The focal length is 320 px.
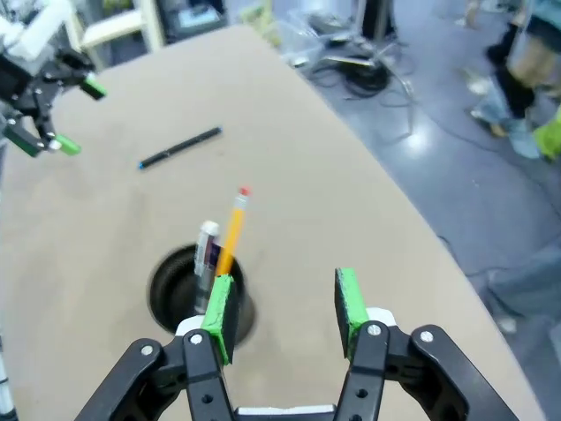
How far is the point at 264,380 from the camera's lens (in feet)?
0.956

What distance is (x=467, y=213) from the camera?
1276mm

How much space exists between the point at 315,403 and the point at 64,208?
1.364 ft

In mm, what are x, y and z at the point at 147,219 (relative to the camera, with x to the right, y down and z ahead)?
(-169, 11, 382)

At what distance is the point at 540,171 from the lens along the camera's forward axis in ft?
4.645

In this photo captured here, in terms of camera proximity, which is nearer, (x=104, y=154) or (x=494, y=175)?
(x=104, y=154)

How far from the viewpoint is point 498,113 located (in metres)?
1.448

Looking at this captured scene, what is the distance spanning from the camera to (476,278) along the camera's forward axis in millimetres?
1128

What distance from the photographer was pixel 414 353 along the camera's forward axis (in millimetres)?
91

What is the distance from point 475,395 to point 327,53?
6.705ft

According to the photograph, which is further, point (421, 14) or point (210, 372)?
point (421, 14)

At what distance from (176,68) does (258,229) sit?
37.8 centimetres

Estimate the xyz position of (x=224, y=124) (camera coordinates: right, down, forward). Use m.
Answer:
(-0.083, -0.128, 0.464)

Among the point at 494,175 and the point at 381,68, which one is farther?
the point at 381,68

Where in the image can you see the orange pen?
(233,229)

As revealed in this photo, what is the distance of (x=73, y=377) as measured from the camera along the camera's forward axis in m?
0.278

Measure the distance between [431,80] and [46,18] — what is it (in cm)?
201.0

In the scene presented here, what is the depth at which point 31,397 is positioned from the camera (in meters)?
0.256
